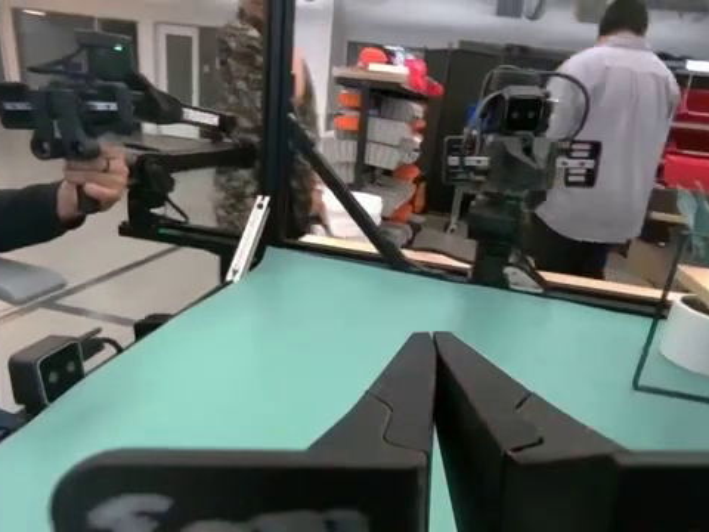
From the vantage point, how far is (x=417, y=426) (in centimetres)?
6.3

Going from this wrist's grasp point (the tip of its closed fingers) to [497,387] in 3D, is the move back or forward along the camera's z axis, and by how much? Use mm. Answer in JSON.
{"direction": "back", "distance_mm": 34}

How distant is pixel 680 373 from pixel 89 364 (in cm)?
66.2

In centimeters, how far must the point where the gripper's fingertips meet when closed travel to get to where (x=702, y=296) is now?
39.9

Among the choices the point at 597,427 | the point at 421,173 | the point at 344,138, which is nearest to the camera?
the point at 597,427

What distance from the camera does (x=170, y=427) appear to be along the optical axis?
0.387 metres

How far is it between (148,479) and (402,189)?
10.352 ft

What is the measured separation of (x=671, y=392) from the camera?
19.24 inches

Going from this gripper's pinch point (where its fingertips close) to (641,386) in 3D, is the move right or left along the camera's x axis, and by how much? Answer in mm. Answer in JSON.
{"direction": "right", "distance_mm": 292}

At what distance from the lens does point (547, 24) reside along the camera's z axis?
4.103 metres

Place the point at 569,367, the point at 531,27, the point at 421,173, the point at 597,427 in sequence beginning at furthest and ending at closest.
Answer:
the point at 531,27, the point at 421,173, the point at 569,367, the point at 597,427

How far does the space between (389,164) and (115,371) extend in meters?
2.409

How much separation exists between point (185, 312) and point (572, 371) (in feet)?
1.466

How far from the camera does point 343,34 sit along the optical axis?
4561mm

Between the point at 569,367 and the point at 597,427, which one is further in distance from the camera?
the point at 569,367

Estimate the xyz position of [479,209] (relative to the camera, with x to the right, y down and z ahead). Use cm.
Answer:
(18.4, -8.3, 69.3)

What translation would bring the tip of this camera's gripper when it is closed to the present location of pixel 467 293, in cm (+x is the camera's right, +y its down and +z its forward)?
(15.0, 2.1, 58.8)

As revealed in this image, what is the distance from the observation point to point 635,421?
0.438 meters

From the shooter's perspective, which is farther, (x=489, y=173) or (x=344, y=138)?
(x=344, y=138)

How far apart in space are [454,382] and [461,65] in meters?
4.133

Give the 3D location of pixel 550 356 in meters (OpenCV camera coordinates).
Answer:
(0.228, 0.106, 0.542)

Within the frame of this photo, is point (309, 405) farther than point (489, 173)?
No

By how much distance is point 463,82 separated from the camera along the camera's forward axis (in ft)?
12.428

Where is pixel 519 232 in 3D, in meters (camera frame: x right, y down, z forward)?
(0.243, -0.049, 0.691)

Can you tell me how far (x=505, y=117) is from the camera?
543 mm

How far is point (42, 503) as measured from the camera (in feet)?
1.029

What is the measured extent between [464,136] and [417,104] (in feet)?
8.326
